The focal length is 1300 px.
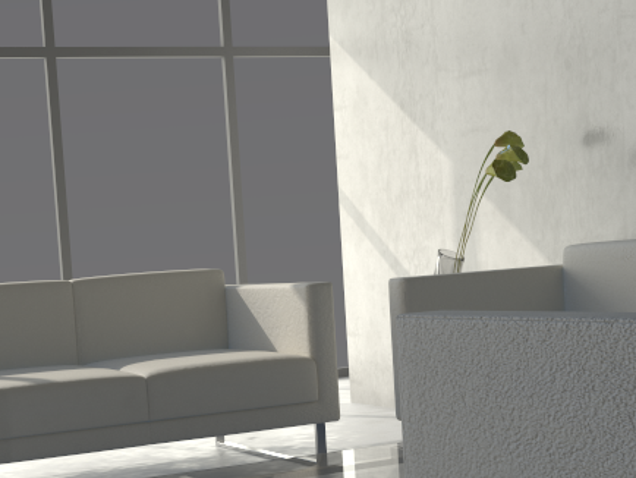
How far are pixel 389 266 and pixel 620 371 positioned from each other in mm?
4121

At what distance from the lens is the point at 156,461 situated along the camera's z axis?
14.6 feet

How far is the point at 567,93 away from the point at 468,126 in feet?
1.84

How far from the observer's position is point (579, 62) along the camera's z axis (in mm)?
4521

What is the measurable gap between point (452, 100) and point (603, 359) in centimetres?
373

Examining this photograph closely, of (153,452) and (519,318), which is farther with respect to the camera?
(153,452)

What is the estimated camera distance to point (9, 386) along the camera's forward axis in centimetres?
359

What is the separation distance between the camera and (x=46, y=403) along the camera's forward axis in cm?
361

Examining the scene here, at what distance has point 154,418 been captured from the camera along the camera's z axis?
3.79 m

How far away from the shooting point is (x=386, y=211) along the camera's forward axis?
5.57 m

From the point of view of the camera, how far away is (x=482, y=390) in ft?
5.46

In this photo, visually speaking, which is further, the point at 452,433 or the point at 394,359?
the point at 394,359

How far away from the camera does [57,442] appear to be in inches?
143

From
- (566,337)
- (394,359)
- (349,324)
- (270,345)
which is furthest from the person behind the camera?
(349,324)

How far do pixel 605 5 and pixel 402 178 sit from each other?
130 centimetres

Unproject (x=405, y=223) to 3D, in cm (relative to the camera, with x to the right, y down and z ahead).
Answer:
(35, -6, 546)

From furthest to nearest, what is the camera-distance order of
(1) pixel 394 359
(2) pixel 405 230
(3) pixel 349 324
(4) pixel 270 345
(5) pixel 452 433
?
(3) pixel 349 324
(2) pixel 405 230
(4) pixel 270 345
(1) pixel 394 359
(5) pixel 452 433

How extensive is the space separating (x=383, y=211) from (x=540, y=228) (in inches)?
39.8

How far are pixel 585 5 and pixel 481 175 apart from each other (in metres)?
0.78

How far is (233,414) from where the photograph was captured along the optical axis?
3.93 m

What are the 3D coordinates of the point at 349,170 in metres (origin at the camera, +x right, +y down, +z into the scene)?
(0.13, -0.29, 5.82)

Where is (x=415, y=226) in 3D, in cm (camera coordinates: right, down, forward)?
(39, -5, 539)

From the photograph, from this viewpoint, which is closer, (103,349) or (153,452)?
(103,349)
